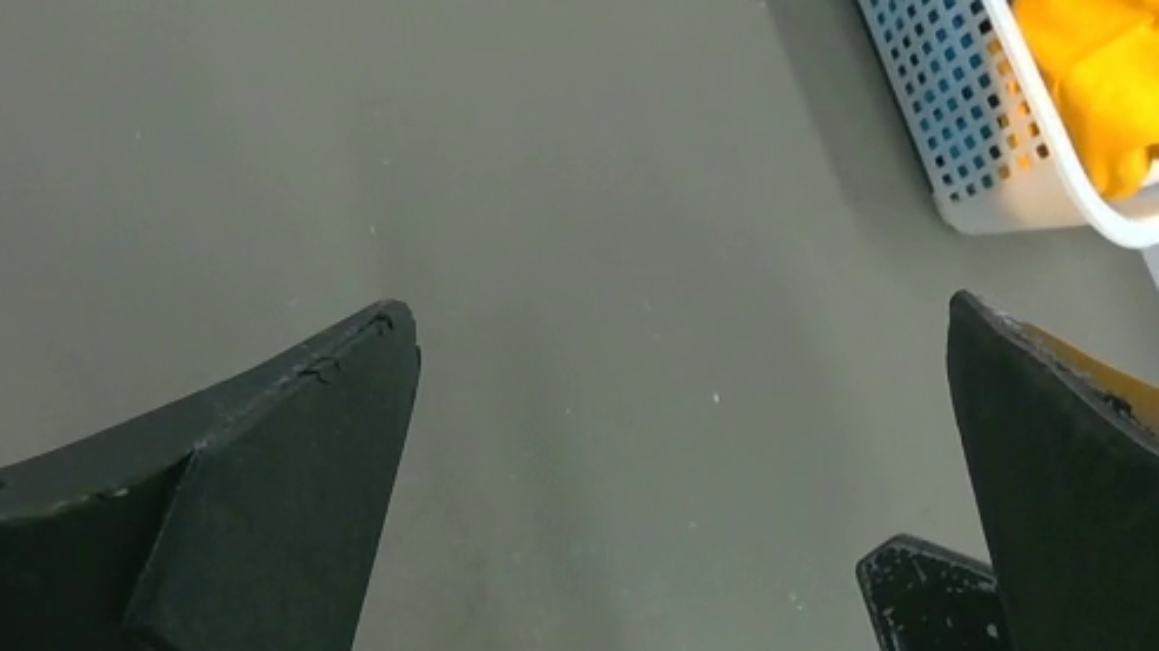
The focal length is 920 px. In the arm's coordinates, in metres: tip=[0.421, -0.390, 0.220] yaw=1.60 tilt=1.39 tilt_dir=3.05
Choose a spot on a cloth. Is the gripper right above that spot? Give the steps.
Cloth: pixel (1143, 3)
Going straight down, the gripper lands at: (371, 501)
Gap right in the image ~ 0.254 m
Gap up in the image ~ 0.205 m
Image right, in the arm's axes = (cos(yaw), sin(yaw)) = (cos(1.60), sin(1.60)) = (-0.029, 1.000)
Image up, in the arm's axes = (-sin(yaw), cos(yaw)) = (-1.000, -0.029)
Move = gap right * image right + gap up * image up = 0.254 * (-0.029, 1.000) + 0.205 * (-1.000, -0.029) = (-0.212, 0.248) m
New position = tip + move = (0.421, -0.390) + (-0.212, 0.248) = (0.209, -0.142) m
Length of the move = sqrt((-0.212)**2 + 0.248**2) = 0.326 m
Lined up (within 0.02 m)? 0.326 >= 0.02, so no
